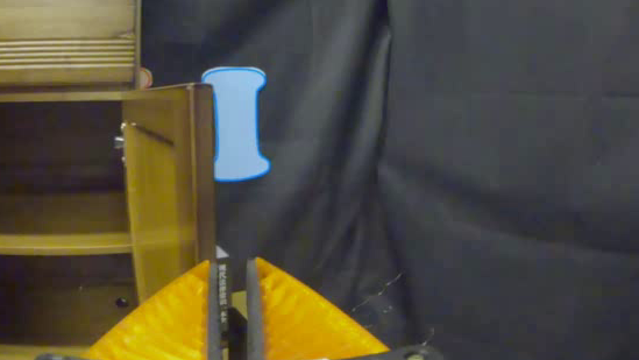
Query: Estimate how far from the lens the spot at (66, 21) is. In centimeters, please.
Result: 30.7 centimeters
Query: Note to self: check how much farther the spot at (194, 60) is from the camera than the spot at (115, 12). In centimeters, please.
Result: 44.7 centimeters
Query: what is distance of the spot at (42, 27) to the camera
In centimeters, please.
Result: 29.1 centimeters
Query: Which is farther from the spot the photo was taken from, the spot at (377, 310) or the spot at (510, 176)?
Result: the spot at (377, 310)
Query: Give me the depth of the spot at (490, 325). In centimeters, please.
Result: 81.8 centimeters
